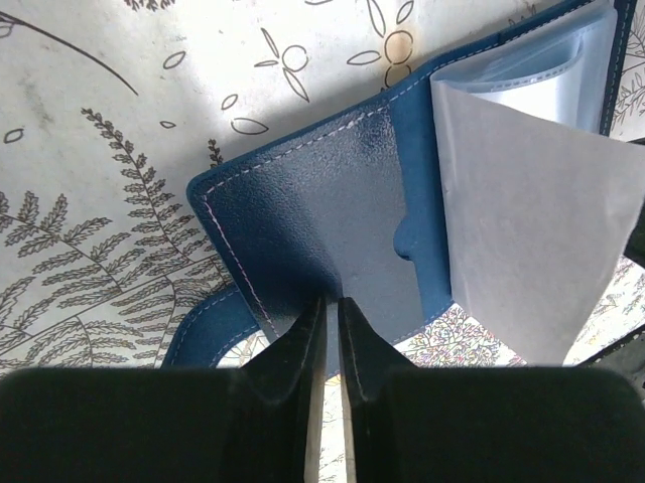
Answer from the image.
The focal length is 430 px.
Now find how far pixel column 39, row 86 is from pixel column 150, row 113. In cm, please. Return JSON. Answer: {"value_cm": 2.2}
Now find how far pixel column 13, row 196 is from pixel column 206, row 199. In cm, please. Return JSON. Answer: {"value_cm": 4.2}
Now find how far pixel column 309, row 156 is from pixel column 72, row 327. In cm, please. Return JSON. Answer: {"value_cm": 8.0}
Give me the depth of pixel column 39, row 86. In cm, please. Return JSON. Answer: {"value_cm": 9.2}
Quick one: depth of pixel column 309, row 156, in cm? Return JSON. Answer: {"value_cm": 12.3}
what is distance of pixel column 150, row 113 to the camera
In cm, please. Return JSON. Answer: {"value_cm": 10.3}
